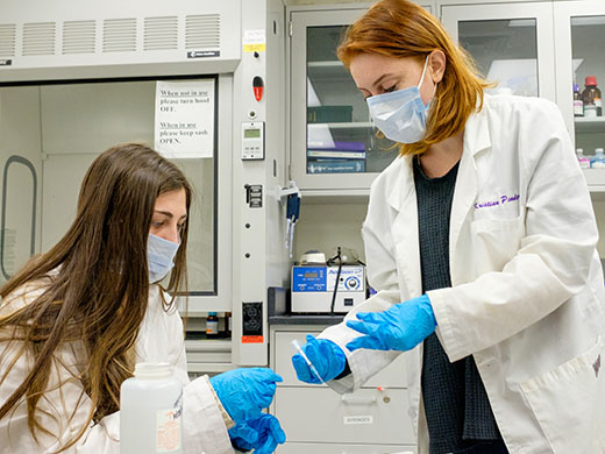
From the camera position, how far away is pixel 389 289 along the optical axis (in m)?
1.35

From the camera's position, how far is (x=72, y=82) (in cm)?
239

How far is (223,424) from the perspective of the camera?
78 cm

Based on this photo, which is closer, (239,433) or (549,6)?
(239,433)

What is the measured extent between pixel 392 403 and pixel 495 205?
120 cm

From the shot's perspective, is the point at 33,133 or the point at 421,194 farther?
the point at 33,133

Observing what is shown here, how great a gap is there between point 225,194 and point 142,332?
41.6 inches

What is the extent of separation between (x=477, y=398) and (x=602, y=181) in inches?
66.5

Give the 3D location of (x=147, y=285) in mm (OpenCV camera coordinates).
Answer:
(-273, 103, 1060)

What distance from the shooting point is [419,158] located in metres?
1.30

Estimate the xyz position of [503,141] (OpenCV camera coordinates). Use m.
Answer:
(0.37, -0.16, 1.12)

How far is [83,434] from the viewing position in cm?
82

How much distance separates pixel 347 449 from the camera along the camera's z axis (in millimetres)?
2027

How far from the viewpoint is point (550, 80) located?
246 centimetres

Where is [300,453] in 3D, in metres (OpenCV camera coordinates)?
(-0.01, 0.78, 2.09)

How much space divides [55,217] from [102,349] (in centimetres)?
168

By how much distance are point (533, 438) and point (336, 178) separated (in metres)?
1.65

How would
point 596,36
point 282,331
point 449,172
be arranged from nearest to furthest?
point 449,172, point 282,331, point 596,36

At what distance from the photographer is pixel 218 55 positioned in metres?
2.20

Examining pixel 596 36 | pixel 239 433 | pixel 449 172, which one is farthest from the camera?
pixel 596 36

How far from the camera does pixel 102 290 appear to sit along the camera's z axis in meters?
1.00

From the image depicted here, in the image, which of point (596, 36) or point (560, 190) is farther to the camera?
point (596, 36)

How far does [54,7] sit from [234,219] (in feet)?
3.53
